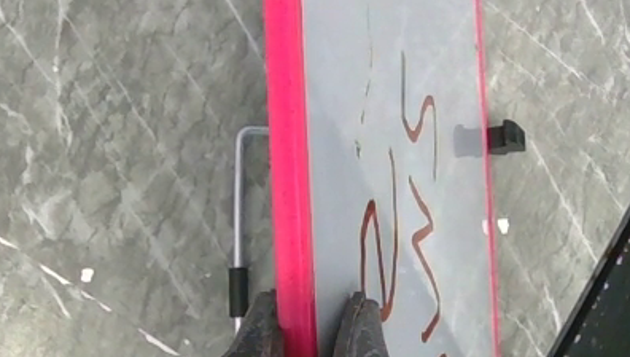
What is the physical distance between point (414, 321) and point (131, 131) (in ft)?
0.716

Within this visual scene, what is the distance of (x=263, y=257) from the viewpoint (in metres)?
0.375

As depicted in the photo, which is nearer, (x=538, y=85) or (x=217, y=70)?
(x=217, y=70)

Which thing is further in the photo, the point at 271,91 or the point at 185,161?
the point at 185,161

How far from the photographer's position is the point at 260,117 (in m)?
0.384

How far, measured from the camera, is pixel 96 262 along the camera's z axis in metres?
0.350

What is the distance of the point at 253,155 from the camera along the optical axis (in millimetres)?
381

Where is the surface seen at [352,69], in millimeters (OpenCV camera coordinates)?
(9, -24, 155)

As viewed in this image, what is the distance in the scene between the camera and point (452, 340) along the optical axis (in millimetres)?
244

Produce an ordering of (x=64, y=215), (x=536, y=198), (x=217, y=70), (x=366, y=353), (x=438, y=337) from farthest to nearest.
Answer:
(x=536, y=198) > (x=217, y=70) > (x=64, y=215) > (x=438, y=337) > (x=366, y=353)

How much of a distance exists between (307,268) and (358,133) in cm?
4.6

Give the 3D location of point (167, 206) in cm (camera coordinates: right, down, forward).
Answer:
(-7.6, 1.5, 36.4)

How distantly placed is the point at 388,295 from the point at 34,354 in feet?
0.769

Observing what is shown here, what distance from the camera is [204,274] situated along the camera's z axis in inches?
14.36

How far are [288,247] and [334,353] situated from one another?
20 millimetres

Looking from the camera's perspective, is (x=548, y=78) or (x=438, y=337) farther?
(x=548, y=78)

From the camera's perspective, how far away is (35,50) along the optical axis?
0.355m

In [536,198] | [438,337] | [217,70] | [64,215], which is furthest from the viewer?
[536,198]

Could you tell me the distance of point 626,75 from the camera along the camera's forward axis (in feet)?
1.523

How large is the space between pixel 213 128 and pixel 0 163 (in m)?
0.106

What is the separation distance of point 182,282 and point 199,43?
5.04 inches

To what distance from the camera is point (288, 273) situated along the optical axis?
11.9cm

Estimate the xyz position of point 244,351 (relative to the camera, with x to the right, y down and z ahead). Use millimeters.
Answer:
(-11, 27, 105)
